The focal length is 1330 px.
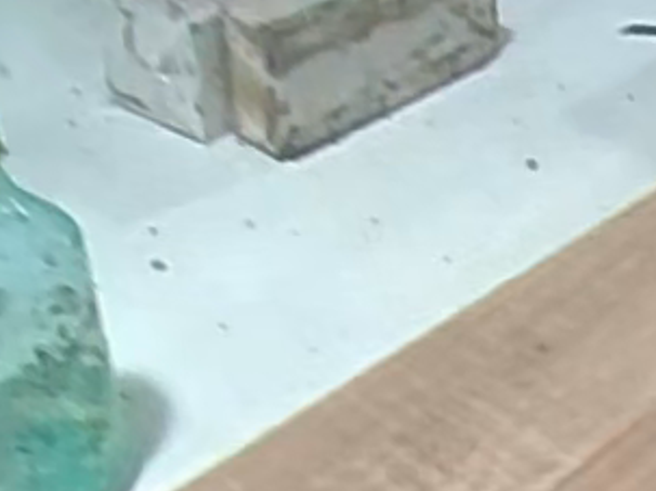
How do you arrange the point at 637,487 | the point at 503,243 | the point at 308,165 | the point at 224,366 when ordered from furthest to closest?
1. the point at 308,165
2. the point at 503,243
3. the point at 224,366
4. the point at 637,487

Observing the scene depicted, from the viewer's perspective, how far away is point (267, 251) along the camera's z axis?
81.3 centimetres

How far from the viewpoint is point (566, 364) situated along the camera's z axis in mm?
611

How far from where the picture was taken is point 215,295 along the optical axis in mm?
778

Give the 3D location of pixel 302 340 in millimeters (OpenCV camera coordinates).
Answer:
(-14, 53, 744)

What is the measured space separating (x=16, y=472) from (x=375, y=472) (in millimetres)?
165

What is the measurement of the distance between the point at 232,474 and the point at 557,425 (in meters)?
0.141

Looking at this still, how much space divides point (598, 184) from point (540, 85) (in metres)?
0.124

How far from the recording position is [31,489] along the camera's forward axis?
2.040 ft

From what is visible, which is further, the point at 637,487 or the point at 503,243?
the point at 503,243

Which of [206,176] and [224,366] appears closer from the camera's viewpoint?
[224,366]

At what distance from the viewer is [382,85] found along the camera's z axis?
3.042 ft

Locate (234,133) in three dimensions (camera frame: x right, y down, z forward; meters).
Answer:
(-0.063, -0.077, 0.915)

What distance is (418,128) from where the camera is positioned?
91.5 centimetres

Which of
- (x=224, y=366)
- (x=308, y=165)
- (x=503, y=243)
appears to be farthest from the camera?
(x=308, y=165)

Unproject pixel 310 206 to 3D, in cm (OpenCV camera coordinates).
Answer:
(-1.1, -2.5, 84.4)

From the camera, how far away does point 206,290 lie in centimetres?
78.4

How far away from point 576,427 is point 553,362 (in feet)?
0.150

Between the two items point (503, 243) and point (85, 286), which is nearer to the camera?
point (85, 286)

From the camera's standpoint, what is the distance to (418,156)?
0.883 metres

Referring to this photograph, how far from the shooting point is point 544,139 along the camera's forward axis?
896mm

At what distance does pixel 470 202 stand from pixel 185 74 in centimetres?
21.4

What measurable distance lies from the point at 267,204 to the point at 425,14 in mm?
185
